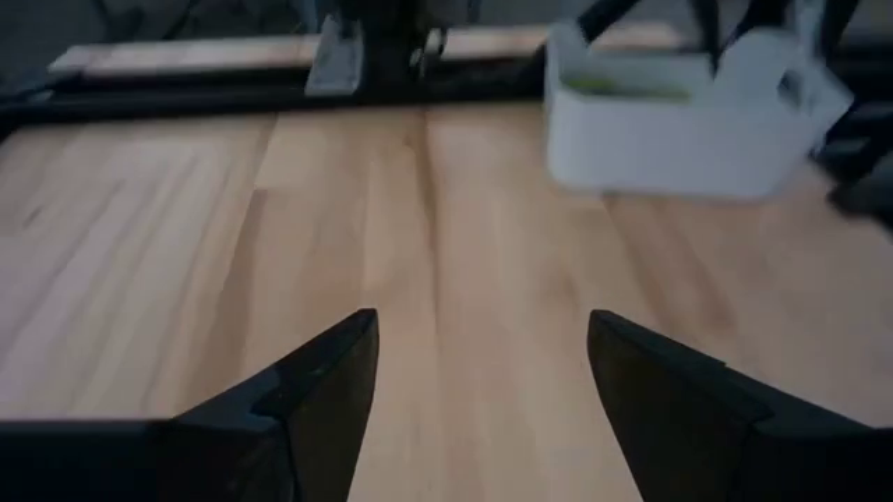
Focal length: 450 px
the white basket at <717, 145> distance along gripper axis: 22 cm
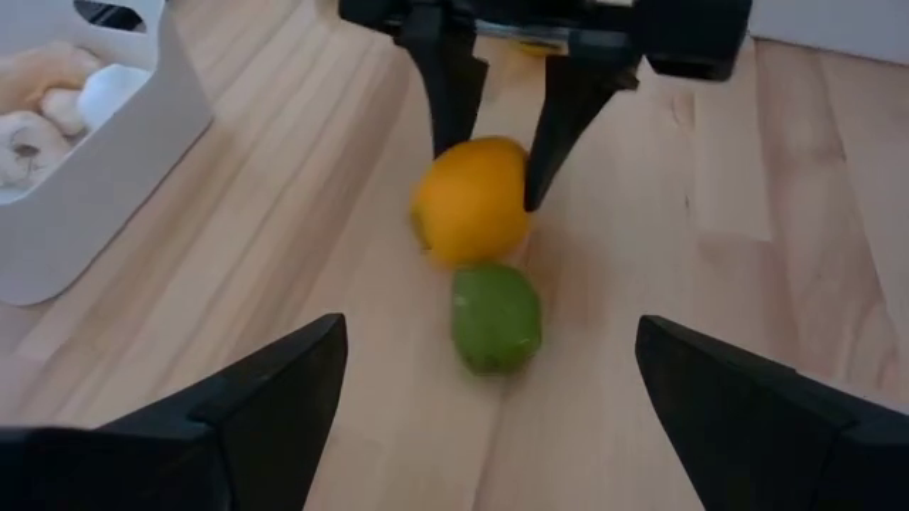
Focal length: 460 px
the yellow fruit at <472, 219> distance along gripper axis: 12 cm
